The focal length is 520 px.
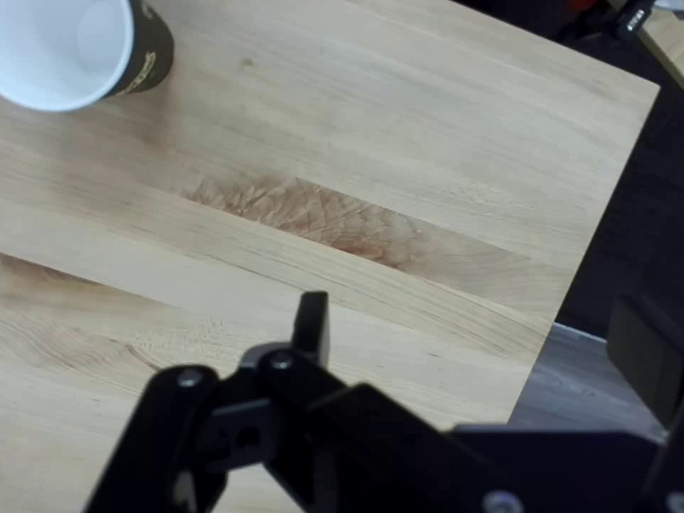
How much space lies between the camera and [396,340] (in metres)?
0.418

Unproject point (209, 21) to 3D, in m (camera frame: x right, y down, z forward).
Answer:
(-0.090, -0.161, 0.366)

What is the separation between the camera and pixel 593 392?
4.317 feet

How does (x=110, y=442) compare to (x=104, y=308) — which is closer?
(x=104, y=308)

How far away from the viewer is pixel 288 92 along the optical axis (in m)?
0.375

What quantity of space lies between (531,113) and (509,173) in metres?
0.046

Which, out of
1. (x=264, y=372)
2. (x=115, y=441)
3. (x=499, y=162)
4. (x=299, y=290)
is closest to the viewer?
(x=264, y=372)

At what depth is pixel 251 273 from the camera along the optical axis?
0.407 metres

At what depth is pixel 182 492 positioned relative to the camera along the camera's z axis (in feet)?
0.269

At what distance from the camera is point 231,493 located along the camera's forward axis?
45.4 centimetres

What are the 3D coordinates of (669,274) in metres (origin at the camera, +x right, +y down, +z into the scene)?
(0.825, 0.046, 1.270)

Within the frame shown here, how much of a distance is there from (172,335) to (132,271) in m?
0.058

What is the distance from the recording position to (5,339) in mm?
423

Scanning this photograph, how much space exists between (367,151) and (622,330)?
263 millimetres

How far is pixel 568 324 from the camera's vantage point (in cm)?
130.7

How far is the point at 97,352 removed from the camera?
0.425 metres

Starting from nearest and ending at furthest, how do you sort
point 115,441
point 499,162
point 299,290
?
point 499,162 → point 299,290 → point 115,441

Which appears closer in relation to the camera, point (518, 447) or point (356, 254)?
point (518, 447)

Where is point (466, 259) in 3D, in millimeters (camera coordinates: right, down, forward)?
(97, 3, 402)

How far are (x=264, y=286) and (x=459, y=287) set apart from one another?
0.152 m

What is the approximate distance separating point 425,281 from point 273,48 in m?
0.203

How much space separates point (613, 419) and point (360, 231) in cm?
124.8

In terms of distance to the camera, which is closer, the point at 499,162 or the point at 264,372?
the point at 264,372
